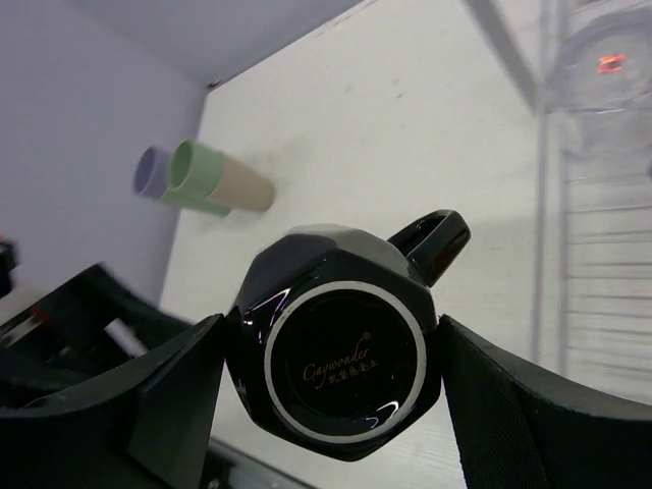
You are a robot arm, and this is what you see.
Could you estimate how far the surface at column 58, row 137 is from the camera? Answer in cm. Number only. 76.0
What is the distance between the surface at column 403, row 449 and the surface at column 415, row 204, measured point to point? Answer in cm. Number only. 26.1
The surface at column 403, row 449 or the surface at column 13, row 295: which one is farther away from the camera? surface at column 403, row 449
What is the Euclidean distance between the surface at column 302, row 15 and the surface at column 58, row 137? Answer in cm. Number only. 51.7
